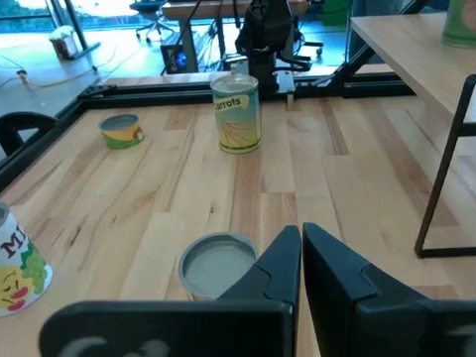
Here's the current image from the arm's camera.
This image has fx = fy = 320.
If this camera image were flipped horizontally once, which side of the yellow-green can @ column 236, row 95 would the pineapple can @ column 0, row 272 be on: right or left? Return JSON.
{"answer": "right"}
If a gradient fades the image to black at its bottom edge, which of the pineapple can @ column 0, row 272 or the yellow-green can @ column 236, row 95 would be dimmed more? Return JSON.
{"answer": "the pineapple can"}
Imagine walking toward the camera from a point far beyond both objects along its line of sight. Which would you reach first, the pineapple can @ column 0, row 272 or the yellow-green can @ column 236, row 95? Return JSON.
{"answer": "the yellow-green can"}
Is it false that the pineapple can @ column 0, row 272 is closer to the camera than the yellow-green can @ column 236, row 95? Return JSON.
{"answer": "no"}
